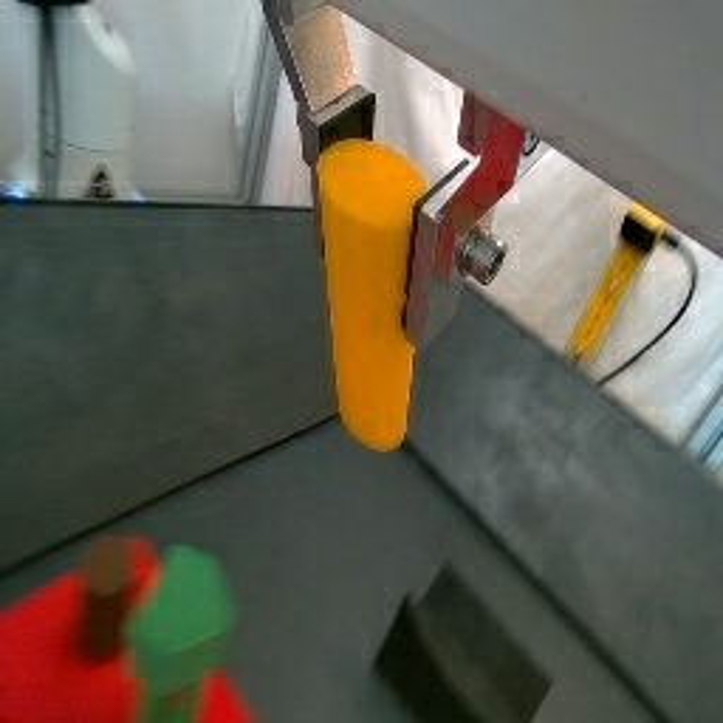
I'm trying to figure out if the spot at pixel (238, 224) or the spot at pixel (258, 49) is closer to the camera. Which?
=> the spot at pixel (238, 224)
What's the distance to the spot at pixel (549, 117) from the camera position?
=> 7.4 cm
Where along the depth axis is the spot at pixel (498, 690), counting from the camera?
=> 39.7 cm
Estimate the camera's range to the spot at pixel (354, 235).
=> 12.4 cm
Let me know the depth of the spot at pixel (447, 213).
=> 11.0 cm
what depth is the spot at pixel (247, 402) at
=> 49.0 cm
